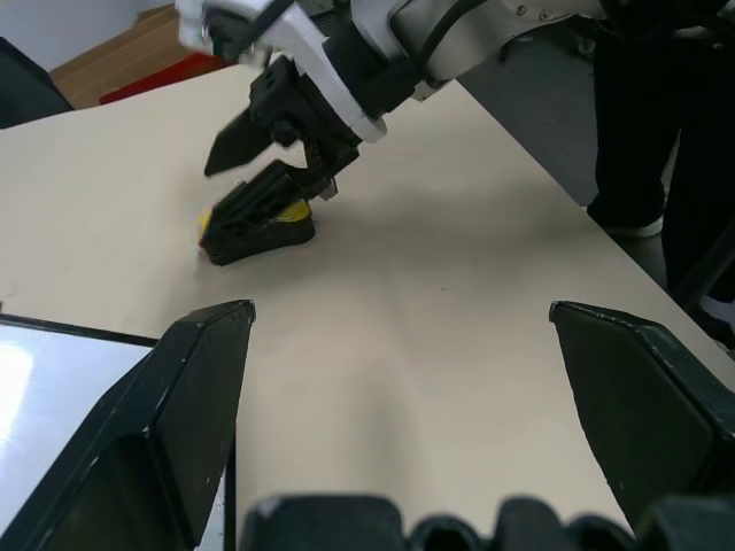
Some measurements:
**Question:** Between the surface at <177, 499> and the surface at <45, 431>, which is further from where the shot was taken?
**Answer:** The surface at <45, 431>

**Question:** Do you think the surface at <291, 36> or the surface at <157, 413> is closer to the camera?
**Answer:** The surface at <157, 413>

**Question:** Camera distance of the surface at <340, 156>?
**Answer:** 9.5 inches

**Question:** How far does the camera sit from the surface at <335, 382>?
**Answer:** 8.1 inches

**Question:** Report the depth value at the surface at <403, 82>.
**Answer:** 8.3 inches

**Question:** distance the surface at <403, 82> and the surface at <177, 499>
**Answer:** 7.8 inches

